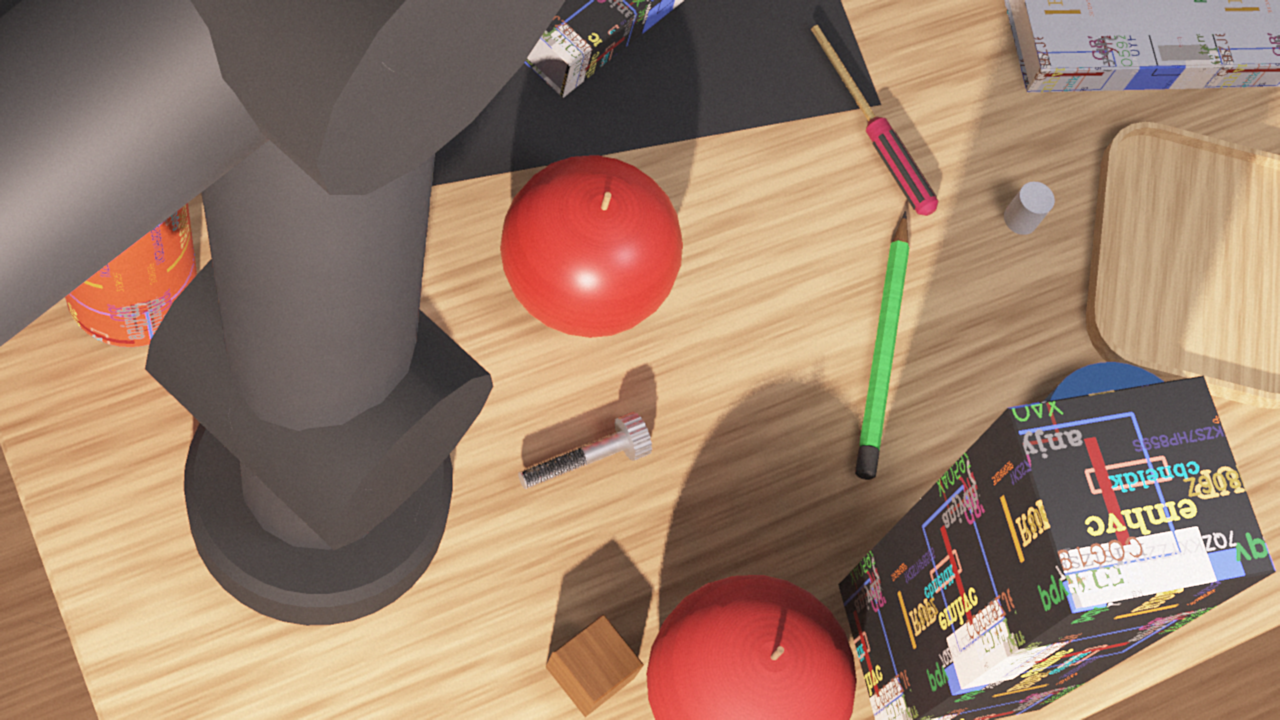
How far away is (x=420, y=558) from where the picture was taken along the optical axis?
2.255ft

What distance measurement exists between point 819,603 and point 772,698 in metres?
0.049

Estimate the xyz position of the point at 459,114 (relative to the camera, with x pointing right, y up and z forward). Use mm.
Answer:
(-39, 53, 390)

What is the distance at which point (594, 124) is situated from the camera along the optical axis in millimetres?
813

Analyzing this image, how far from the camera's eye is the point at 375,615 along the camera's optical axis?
70.8cm

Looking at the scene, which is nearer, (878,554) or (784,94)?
(878,554)

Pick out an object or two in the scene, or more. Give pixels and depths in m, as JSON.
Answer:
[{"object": "pencil", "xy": [883, 354], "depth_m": 0.782}, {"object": "box", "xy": [1054, 554], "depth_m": 0.548}]

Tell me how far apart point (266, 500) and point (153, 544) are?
0.280 ft

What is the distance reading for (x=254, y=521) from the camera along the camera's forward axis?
2.228ft

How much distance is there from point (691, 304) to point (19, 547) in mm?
725

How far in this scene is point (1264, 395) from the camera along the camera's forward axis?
0.804 meters

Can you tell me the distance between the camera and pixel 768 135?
0.827 m

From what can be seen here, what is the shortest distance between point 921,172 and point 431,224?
0.225 m

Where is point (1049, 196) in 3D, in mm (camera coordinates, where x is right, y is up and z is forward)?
(186, 74, 814)

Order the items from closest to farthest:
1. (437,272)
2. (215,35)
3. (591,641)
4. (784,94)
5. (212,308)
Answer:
(215,35) < (212,308) < (591,641) < (437,272) < (784,94)

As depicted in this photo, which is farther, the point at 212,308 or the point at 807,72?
the point at 807,72

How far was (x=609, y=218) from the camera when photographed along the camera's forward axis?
0.716 meters

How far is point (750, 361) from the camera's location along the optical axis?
780 millimetres
